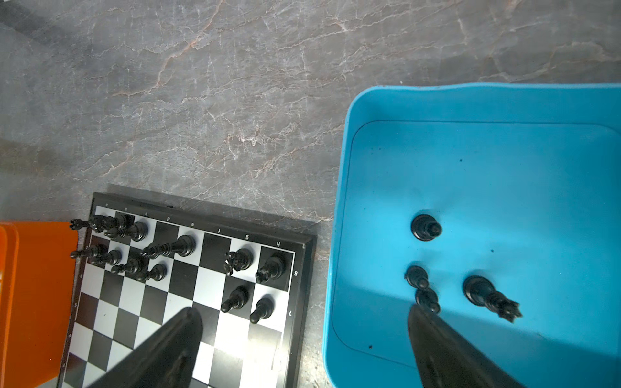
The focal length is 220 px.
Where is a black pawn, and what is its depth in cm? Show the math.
Position in the image: (264, 310)
Edges: (256, 323), (269, 298)
Size in the image = √((269 − 256)² + (323 − 298)²) = 28 px
True size ≈ 2.2 cm
Distance from the camera = focal length × true size / size in the image = 220 × 2.2 / 28 = 17.3 cm
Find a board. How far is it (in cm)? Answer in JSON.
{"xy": [249, 354], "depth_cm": 19.2}
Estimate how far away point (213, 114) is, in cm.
24.6
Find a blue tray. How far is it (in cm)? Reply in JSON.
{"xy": [492, 156], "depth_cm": 16.6}
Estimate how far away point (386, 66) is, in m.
0.198
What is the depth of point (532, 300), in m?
0.153
